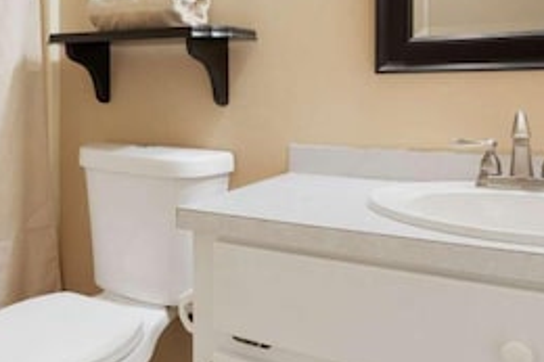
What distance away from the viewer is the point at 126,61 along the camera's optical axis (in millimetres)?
1654

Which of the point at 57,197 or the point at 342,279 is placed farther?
the point at 57,197

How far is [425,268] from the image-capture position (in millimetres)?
879

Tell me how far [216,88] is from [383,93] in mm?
406

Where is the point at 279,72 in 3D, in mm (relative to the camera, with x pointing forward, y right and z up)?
(1488, 10, 278)

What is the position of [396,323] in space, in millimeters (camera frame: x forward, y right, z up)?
(891, 159, -190)

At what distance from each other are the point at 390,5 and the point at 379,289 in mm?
716

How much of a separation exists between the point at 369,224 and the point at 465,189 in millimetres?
356

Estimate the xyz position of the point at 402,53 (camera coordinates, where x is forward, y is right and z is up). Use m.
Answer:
(1.36, 0.28, 0.29)

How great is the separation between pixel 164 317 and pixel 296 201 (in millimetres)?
532

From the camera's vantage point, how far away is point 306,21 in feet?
4.75

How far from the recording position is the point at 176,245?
144cm

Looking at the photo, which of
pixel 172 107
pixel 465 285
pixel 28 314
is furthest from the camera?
pixel 172 107

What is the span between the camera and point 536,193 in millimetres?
1186

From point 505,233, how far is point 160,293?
0.86m

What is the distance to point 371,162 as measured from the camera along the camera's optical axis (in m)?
1.40

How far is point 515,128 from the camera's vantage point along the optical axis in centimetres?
121

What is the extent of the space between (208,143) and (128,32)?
373 mm

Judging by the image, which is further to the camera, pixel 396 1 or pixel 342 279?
pixel 396 1

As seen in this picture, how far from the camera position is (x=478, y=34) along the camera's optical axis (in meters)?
1.32

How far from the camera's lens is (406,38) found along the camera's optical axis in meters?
1.36

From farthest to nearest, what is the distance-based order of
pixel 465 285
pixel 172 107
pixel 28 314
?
pixel 172 107 → pixel 28 314 → pixel 465 285

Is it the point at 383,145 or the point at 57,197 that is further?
the point at 57,197
